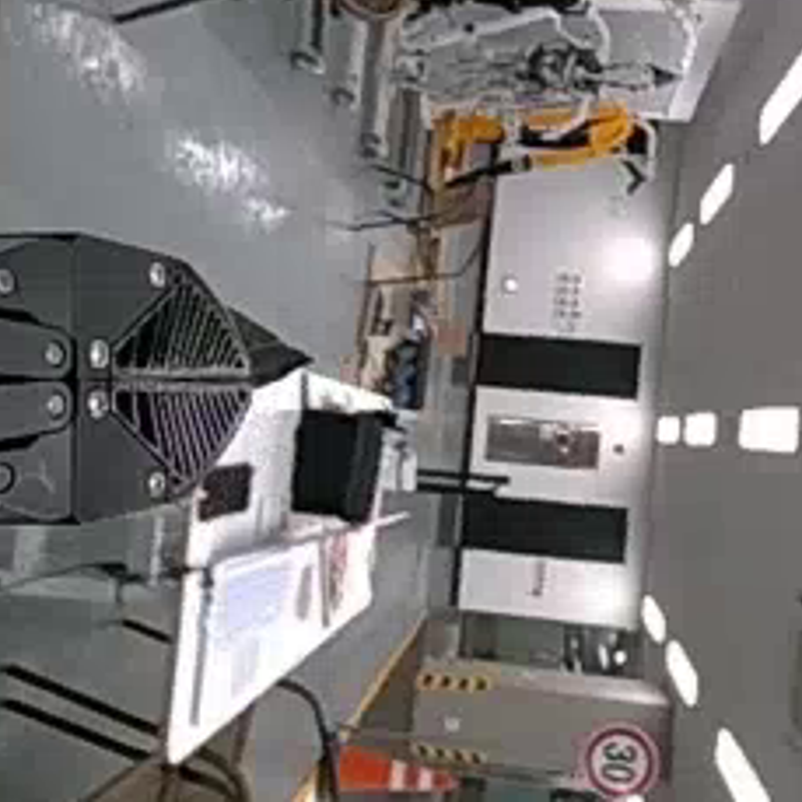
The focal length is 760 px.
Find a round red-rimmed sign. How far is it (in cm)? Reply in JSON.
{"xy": [618, 758], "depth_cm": 472.3}
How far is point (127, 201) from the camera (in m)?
2.09
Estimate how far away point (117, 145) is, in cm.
202.5
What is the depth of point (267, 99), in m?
2.99
